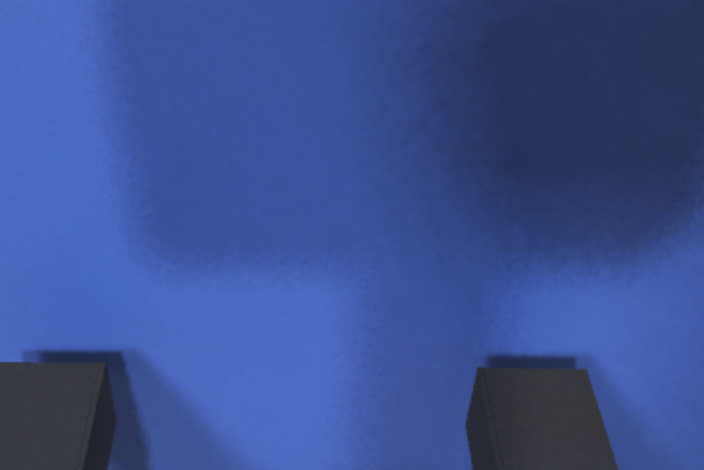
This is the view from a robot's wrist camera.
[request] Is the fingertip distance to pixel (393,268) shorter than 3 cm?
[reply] yes
